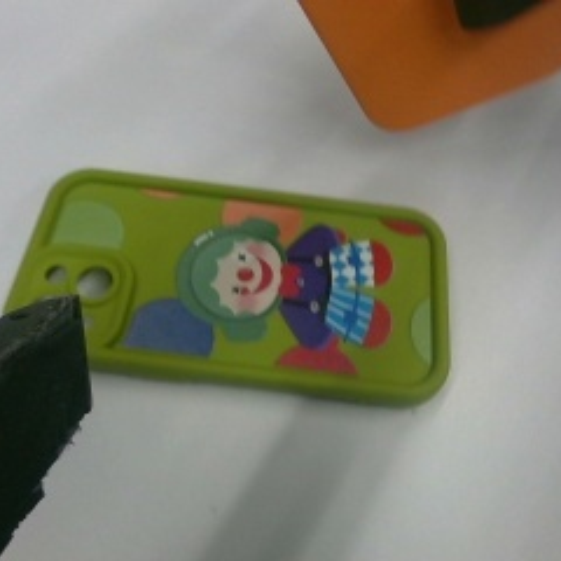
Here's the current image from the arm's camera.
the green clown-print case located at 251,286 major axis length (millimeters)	149
